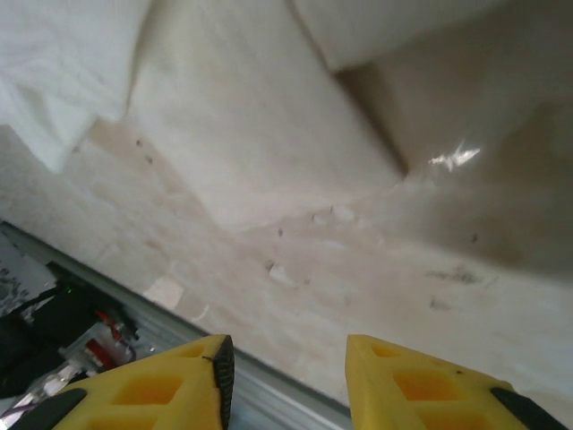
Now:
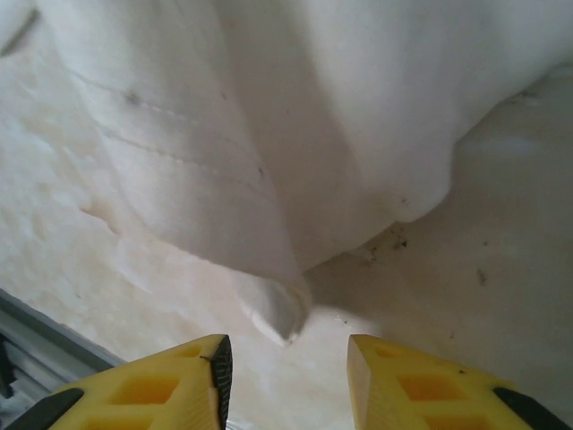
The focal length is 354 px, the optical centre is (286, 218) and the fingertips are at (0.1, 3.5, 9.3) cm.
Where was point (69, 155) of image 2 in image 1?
[129, 214]
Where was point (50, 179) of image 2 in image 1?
[120, 224]
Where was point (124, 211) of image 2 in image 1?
[168, 247]
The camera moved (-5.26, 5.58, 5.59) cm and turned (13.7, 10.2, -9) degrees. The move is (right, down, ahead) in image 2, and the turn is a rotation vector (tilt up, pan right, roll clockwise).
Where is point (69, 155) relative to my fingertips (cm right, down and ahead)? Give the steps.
Same point in image 1: (129, 214)
Lens distortion: small
Corrected for the turn = (129, 214) rotated by (-13.7, -10.2, 9) degrees = (38, 271)
Disparity in y = 271 - 155 = 116 px
Pixels from centre = 271 - 218 = 53 px
Depth = (focal length × move down - pixels from centre × move ahead) / disparity = (354 × 5.58 - 53 × 5.59) / 116 = (1975.32 - 296.27) / 116 = 1679.05 / 116 = 14.5 cm
Right of the camera = (x - centre x) × depth / focal length = (69 - 286) × 14.5 / 354 = -8.9 cm
Down from the camera = (y - centre y) × depth / focal length = (155 - 218) × 14.5 / 354 = -2.6 cm
From the fingertips = (right, down, depth) - fingertips = (-8.9, -2.6, 14.5) - (0.1, 3.5, 9.3) = (-9.0, -6.1, 5.2) cm
If I closed now, would that point be between the fingertips? no
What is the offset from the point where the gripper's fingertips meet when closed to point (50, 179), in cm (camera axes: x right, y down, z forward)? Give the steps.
Same point in image 1: (120, 224)
Lens distortion: small
Corrected for the turn = (120, 224) rotated by (-13.7, -10.2, 9) degrees = (24, 280)
Disparity in y = 280 - 179 = 101 px
Pixels from centre = 280 - 218 = 62 px
Depth = (focal length × move down - pixels from centre × move ahead) / disparity = (354 × 5.58 - 62 × 5.59) / 101 = (1975.32 - 346.58) / 101 = 1628.74 / 101 = 16.1 cm
Right of the camera ≈ -10.9 cm
Down from the camera ≈ -1.8 cm
From the fingertips = (right, down, depth) - fingertips = (-10.9, -1.8, 16.1) - (0.1, 3.5, 9.3) = (-11.0, -5.3, 6.8) cm
If I closed now, would that point be between the fingertips? no
